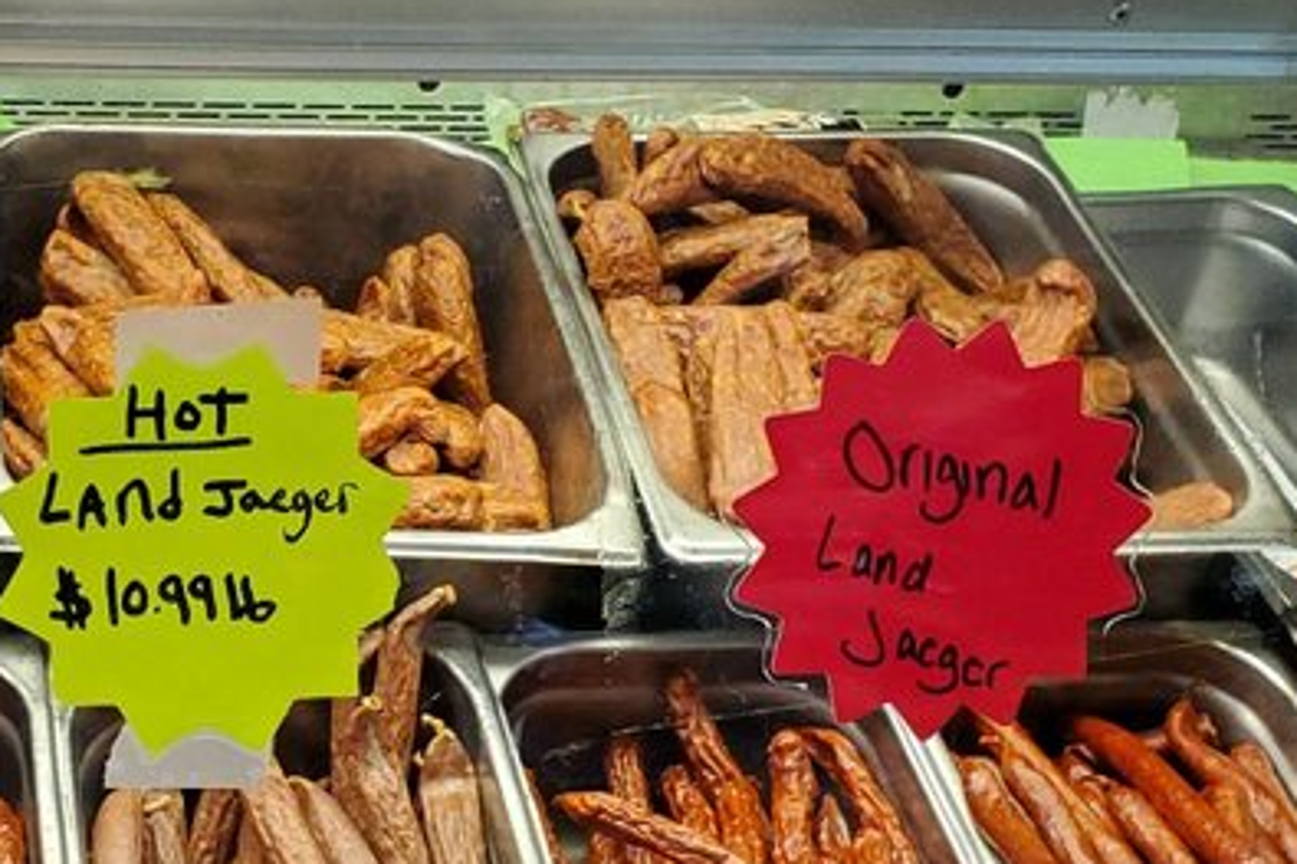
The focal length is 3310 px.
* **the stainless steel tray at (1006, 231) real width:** 23 cm
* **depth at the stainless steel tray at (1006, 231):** 154 cm
